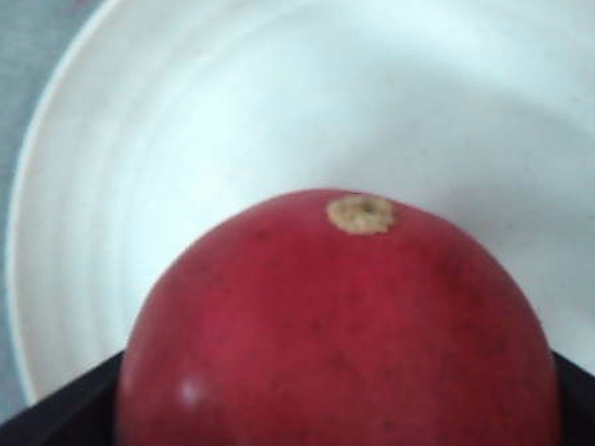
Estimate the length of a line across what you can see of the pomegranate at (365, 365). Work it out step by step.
Actual size ≈ 6.9 cm
Edge pixels: (122, 365), (554, 365)
Size in the image = 554 − 122 = 432 px
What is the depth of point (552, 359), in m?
0.10
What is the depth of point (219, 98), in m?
0.17
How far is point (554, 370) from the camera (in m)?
0.10
